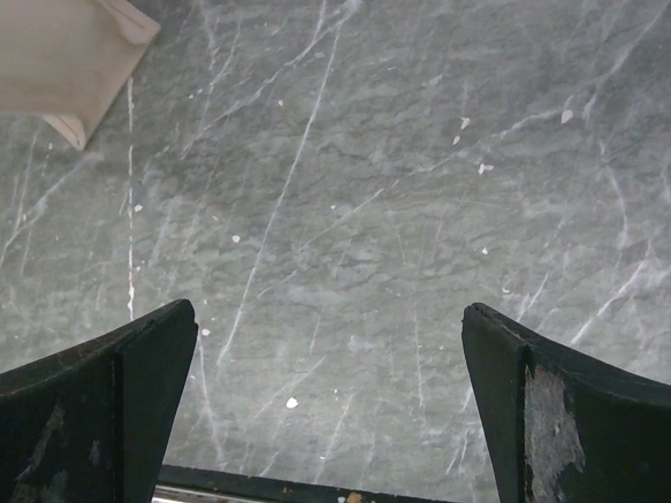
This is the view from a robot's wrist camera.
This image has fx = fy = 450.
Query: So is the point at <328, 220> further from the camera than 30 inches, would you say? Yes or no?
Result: No.
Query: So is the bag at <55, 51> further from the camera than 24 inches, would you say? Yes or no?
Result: No.
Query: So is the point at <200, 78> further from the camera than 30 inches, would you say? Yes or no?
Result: No.
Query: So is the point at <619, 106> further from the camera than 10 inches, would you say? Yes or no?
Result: Yes.
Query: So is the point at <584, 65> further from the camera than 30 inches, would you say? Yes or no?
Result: No.
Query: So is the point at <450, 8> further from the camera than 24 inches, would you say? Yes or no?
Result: No.
